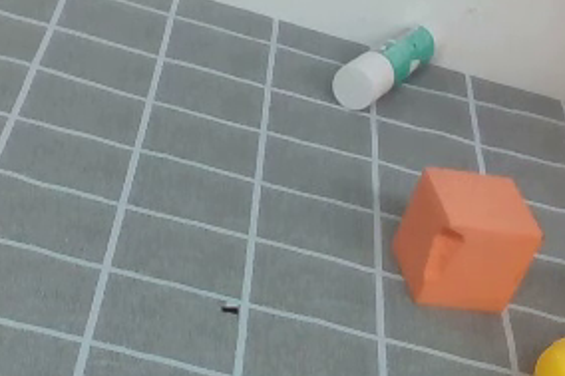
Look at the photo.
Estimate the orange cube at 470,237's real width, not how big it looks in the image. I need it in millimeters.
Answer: 55mm
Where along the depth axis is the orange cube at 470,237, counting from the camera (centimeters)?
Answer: 43.1cm
